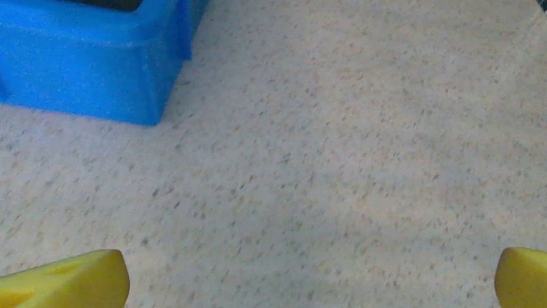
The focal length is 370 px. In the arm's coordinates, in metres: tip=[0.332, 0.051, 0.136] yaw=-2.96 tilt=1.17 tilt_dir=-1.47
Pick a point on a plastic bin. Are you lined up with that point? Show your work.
Plastic bin: pixel (77, 58)
Where the gripper would land if lowered vertically: below the picture
Offset right in the picture ≈ -0.118 m
Offset up in the picture ≈ 0.127 m
Picture right, in the arm's axes = (cos(yaw), sin(yaw)) = (cos(-2.96), sin(-2.96)) = (-0.984, -0.181)
Picture up, in the arm's axes = (-sin(yaw), cos(yaw)) = (0.181, -0.984)
Move = offset right × picture right + offset up × picture up = -0.118 × (-0.984, -0.181) + 0.127 × (0.181, -0.984) = (0.139, -0.104) m
Goal = tip + move = (0.332, 0.051) + (0.139, -0.104) = (0.471, -0.053) m
Distance to move = √(0.139² + (-0.104)²) = 0.174 m
Lined up (within 0.02 m)? 0.174 ≥ 0.02, so no
